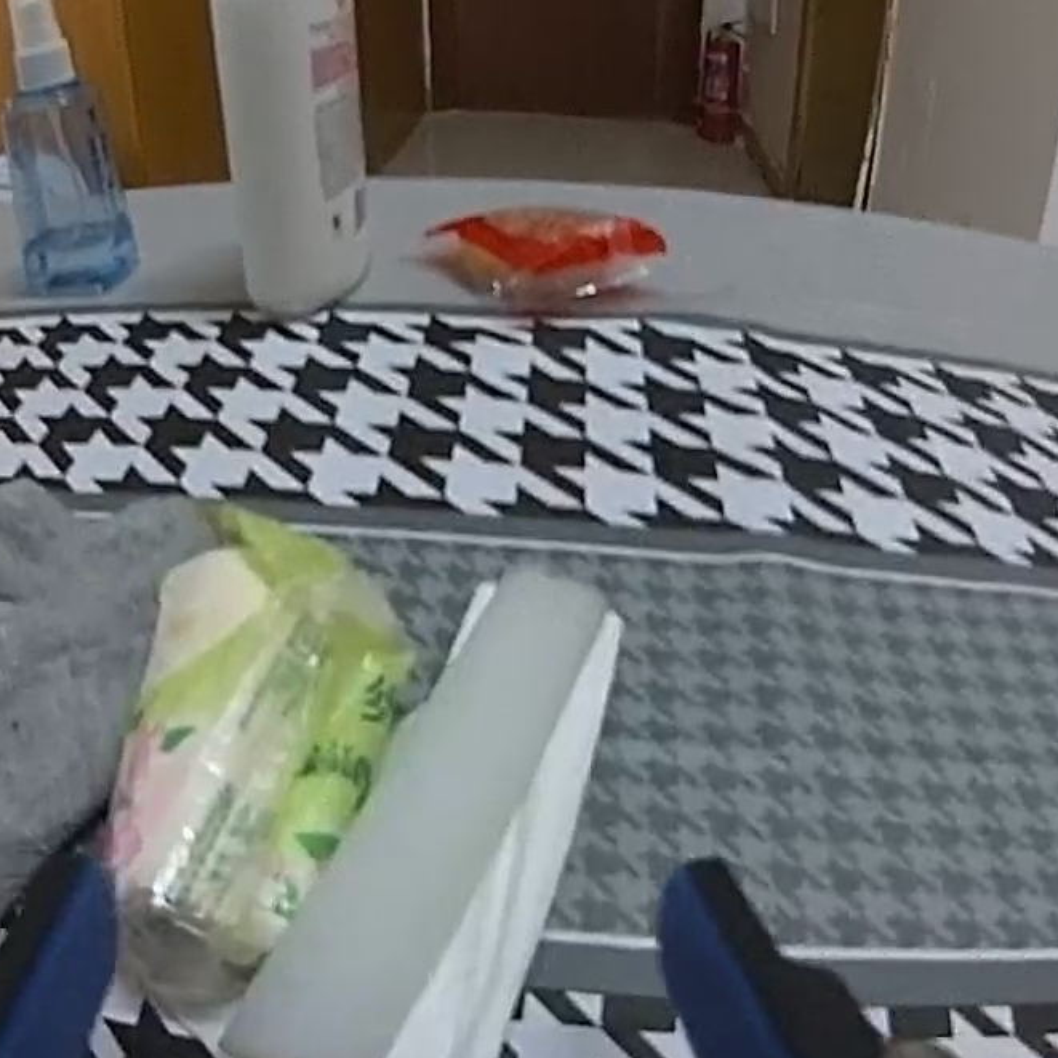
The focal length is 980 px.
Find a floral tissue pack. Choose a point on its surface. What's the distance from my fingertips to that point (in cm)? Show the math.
Where the fingertips would meet: at (393, 886), depth ≈ 12.9 cm
Floral tissue pack: at (258, 759), depth ≈ 15.3 cm
Forward = object depth - fingertip depth = 15.3 - 12.9 = 2.4 cm
Right of the fingertips ≈ -2.1 cm
Down from the fingertips ≈ -1.4 cm
Total distance = √(forward² + right² + down²) = √(2.4² + (-2.1)² + (-1.4)²) = 3.5 cm
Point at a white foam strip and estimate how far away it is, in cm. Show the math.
Pixel: (431, 837)
Edges: (363, 808), (488, 877)
Size in pixels = √((488 - 363)² + (877 - 808)²) = 143 px
True size ≈ 2.2 cm
Depth = focal length · true size / size in pixels = 980 · 2.2 / 143 = 15.1 cm
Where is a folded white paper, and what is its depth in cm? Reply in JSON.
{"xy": [496, 967], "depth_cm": 13.6}
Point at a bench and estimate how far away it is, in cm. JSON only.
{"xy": [943, 681], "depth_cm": 19.0}
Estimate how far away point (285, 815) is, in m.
0.15
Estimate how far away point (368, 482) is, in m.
0.26
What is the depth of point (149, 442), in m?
0.28
